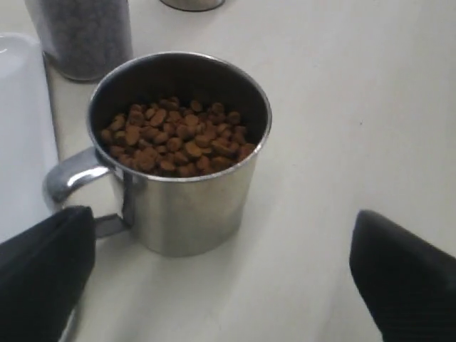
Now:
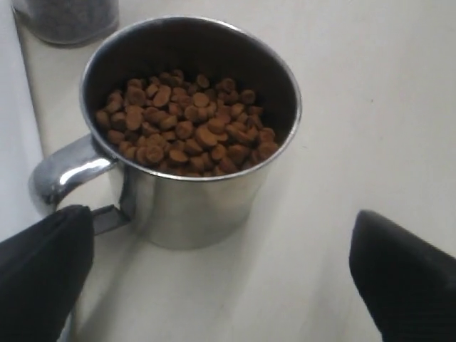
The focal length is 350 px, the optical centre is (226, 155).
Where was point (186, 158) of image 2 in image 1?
[174, 167]
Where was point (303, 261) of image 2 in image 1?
[289, 268]
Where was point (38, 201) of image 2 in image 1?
[49, 201]
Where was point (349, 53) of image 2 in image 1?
[340, 82]
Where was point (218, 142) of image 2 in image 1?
[202, 154]
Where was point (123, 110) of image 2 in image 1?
[124, 129]
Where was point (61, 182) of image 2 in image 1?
[68, 185]
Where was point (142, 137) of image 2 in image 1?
[138, 151]
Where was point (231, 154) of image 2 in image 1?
[213, 165]
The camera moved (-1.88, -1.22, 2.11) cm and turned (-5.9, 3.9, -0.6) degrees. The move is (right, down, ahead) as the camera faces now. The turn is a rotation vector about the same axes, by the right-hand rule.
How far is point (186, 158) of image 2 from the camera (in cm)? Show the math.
In image 1: (174, 167)
Lens distortion: small
Without the rotation = (174, 167) rotated by (5.9, -3.9, 0.6) degrees = (149, 130)
Disparity in x = 149 - 186 = -37 px
Pixels from centre = 149 - 226 = -77 px
Depth = (focal length * move right - pixels from centre * move ahead) / disparity = (350 * (-1.88) - (-77) * 2.11) / (-37) = (-658 - (-162.47)) / (-37) = -495.53 / (-37) = 13.4 cm
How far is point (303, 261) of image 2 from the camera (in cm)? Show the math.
In image 1: (289, 268)
Lens distortion: small
Without the rotation = (289, 268) rotated by (5.9, -3.9, 0.6) degrees = (262, 229)
Disparity in x = 262 - 303 = -41 px
Pixels from centre = 262 - 226 = 36 px
Depth = (focal length * move right - pixels from centre * move ahead) / disparity = (350 * (-1.88) - 36 * 2.11) / (-41) = (-658 - 75.96) / (-41) = -733.96 / (-41) = 17.9 cm
